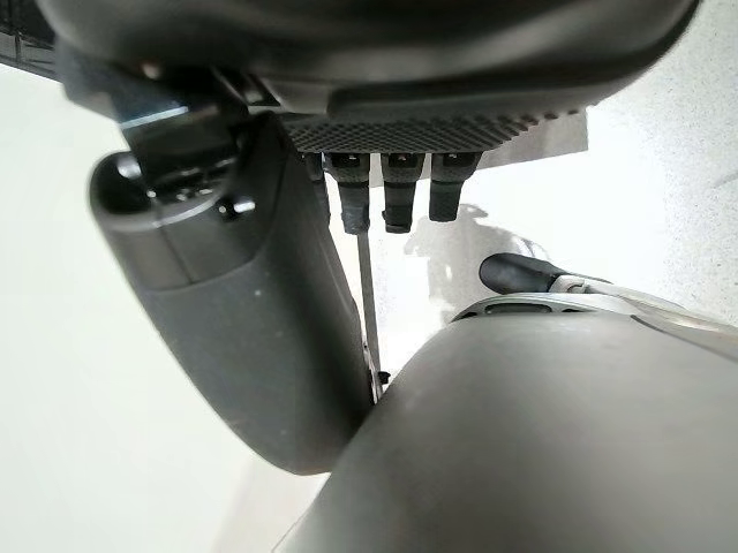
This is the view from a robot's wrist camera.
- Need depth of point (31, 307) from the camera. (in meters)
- About 0.200 m.
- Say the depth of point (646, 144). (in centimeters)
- Somewhere near 57.7 cm.
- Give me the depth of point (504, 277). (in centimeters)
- Roughly 59.1 cm from the viewpoint.
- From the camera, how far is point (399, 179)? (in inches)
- 6.2 in.
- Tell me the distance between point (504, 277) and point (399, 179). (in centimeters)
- It's about 48.7 cm.
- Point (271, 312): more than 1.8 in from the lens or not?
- yes
